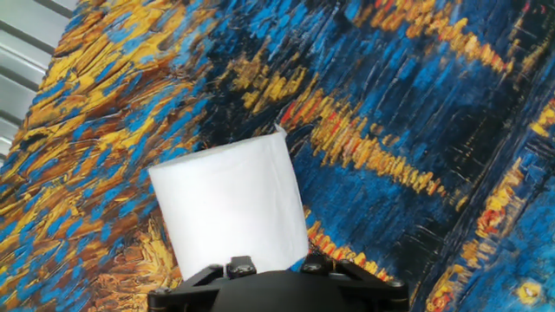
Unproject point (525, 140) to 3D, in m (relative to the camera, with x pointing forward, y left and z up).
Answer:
(0.407, -0.253, 0.022)

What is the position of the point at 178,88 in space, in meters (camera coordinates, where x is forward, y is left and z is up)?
(0.393, 0.103, 0.073)

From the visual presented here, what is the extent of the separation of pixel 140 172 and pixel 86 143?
0.060 meters

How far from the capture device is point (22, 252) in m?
0.406

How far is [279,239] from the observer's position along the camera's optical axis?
316 mm

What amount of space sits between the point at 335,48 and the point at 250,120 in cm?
11.1

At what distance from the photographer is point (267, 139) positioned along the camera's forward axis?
12.50 inches

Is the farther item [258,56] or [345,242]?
[345,242]

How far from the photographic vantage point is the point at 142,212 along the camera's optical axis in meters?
0.405

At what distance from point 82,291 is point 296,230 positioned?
249 mm

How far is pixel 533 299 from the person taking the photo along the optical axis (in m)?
0.430

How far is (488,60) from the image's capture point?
39.5cm

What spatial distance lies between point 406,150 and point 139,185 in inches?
10.89

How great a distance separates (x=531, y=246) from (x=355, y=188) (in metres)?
0.201

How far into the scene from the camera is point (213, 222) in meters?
0.305

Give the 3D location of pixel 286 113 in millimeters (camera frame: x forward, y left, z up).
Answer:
(398, -6, 49)

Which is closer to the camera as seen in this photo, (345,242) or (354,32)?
(354,32)

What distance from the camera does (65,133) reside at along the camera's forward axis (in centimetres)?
39.6

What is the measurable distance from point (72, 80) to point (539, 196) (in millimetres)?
495

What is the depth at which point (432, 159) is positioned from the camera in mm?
407
